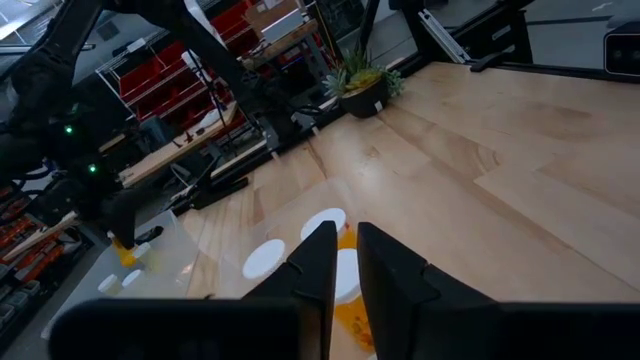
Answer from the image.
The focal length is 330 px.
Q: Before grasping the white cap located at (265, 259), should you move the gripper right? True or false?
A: False.
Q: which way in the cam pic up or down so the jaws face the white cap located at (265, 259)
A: Down.
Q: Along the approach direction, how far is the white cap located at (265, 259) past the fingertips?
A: Around 15.2 centimeters.
